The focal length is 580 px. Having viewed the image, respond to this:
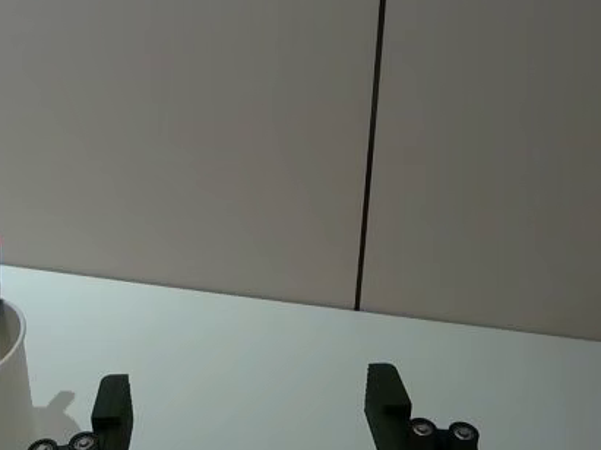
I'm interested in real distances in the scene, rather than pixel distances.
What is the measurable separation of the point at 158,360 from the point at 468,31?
348mm

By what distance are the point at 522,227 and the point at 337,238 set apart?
149mm

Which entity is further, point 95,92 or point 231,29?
point 95,92

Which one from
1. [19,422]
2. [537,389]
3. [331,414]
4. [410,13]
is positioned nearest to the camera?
[19,422]

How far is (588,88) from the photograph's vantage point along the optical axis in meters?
0.419

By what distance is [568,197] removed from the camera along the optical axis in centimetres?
46.2

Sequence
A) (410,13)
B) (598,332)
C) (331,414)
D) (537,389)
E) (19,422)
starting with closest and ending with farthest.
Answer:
1. (19,422)
2. (410,13)
3. (331,414)
4. (537,389)
5. (598,332)

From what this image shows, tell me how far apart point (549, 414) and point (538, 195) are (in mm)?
167

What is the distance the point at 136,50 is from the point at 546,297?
1.305 ft

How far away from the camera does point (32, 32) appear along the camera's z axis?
0.457 m

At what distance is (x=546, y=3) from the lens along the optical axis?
0.395 metres

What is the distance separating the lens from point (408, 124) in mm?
452

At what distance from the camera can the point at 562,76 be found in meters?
0.418

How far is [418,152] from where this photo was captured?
46.3cm

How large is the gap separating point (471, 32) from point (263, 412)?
0.314 m

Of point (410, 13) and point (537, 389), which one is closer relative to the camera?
point (410, 13)

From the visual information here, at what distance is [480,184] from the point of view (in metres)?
0.467

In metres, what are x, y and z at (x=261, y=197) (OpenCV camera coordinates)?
(-0.035, -0.024, 0.504)

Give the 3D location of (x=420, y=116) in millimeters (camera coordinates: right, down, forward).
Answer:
(90, -83, 447)

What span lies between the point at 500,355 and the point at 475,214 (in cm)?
12.6

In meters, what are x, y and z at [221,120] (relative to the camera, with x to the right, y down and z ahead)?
(-0.066, -0.087, 0.473)

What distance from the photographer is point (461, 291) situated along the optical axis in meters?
0.521
